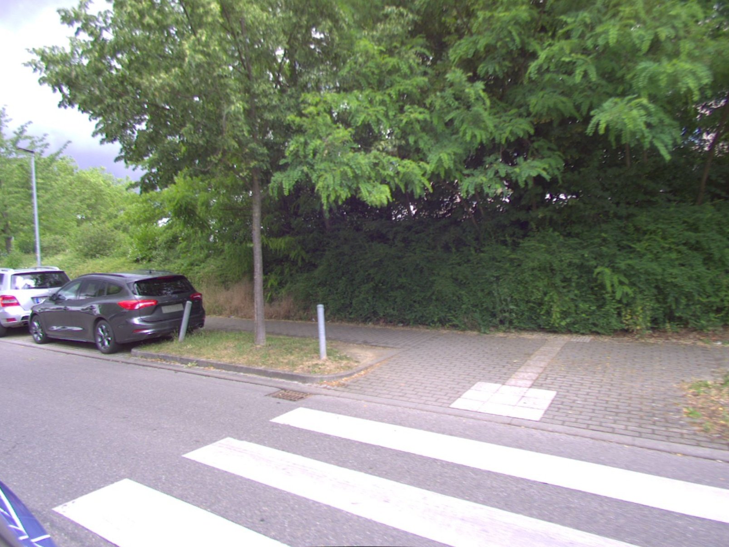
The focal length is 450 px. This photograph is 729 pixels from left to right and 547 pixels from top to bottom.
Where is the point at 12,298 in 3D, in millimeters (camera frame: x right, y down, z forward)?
(-8405, 572, 10840)

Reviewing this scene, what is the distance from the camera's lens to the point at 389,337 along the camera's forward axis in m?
8.19

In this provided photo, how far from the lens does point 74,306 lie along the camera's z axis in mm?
8892

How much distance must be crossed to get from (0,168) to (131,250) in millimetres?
13175

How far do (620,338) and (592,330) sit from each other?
46 cm

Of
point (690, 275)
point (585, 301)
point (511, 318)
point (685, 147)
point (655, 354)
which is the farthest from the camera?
point (685, 147)

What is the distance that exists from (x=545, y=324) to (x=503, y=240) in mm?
2152

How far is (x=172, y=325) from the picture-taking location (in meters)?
8.46

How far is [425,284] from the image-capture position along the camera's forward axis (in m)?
9.48

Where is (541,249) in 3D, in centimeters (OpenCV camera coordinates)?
(315, -42, 809)

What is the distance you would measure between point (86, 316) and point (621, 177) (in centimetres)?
1060

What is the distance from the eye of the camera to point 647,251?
24.8 ft

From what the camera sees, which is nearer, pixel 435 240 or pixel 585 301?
pixel 585 301

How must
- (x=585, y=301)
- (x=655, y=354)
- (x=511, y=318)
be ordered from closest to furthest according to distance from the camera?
1. (x=655, y=354)
2. (x=585, y=301)
3. (x=511, y=318)

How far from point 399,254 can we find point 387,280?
2.01ft

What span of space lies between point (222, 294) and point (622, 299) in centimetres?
962

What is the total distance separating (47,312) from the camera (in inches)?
369

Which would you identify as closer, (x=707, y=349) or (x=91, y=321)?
(x=707, y=349)

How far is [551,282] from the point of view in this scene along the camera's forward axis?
803 centimetres

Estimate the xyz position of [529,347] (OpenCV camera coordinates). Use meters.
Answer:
(2.51, 1.10, 6.94)

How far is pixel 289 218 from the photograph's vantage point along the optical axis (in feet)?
39.9

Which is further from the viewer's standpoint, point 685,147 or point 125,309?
point 685,147

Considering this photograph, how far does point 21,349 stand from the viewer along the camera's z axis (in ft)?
31.0
